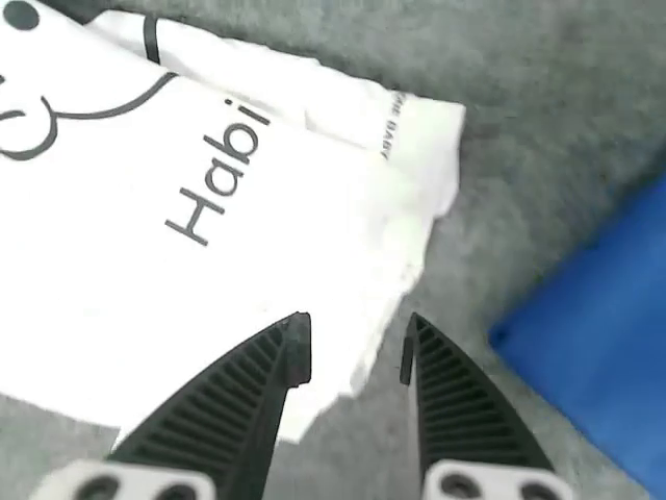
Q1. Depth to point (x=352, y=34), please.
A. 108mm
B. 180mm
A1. B. 180mm

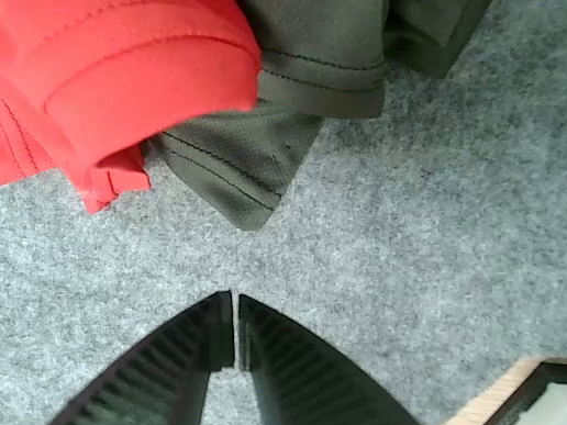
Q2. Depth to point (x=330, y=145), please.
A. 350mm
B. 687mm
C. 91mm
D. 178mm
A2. D. 178mm

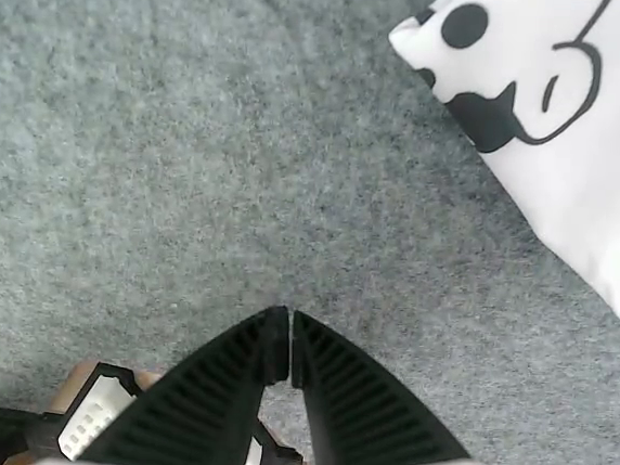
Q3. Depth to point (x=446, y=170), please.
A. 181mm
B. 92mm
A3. A. 181mm

